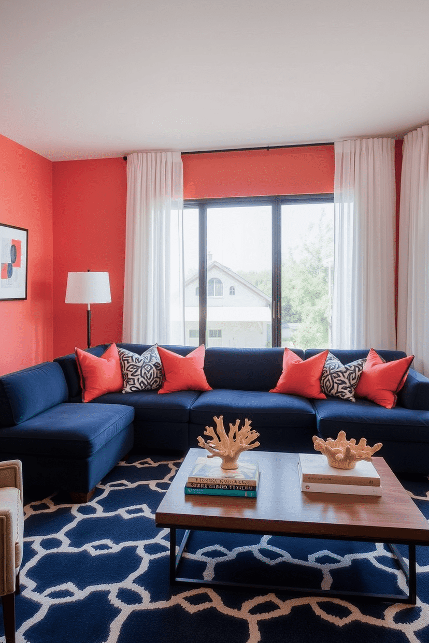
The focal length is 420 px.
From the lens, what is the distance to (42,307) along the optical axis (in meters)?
4.87

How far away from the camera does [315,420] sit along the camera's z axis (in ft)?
10.7

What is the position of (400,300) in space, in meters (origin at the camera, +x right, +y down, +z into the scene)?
(1.88, -0.22, 4.16)

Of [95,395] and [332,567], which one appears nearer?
[332,567]

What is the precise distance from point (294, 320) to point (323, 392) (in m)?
1.18

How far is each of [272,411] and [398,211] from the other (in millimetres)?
2542

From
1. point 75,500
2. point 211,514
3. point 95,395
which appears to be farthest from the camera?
point 95,395

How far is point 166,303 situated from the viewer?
182 inches

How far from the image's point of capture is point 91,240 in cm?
494

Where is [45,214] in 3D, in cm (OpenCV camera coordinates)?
(-194, -124, 488)

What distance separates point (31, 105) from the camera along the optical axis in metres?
3.45

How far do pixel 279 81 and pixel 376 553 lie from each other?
124 inches

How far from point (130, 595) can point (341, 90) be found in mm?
3544

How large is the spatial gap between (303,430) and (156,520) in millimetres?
1762

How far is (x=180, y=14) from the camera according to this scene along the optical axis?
2.31m

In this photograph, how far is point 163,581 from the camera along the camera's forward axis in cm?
198

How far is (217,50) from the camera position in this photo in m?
2.66

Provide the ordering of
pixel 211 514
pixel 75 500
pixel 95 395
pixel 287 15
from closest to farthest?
pixel 211 514 → pixel 287 15 → pixel 75 500 → pixel 95 395

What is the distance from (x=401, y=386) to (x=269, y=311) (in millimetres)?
1716

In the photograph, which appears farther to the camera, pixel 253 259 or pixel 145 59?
pixel 253 259

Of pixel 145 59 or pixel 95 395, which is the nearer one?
pixel 145 59

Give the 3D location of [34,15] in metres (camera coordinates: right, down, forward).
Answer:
(-0.99, -1.69, 2.33)

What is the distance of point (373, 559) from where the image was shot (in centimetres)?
212
